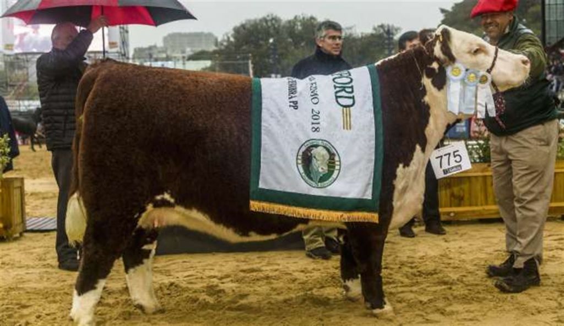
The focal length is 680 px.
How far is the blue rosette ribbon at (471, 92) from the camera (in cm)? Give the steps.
Opposite edges: (472, 70), (468, 114)
Real size ≈ 30.4 cm
Size in the image = √((472 − 468)² + (114 − 70)²) = 44 px
Distance from the camera = focal length × real size / size in the image = 680 × 30.4 / 44 = 469.8 cm
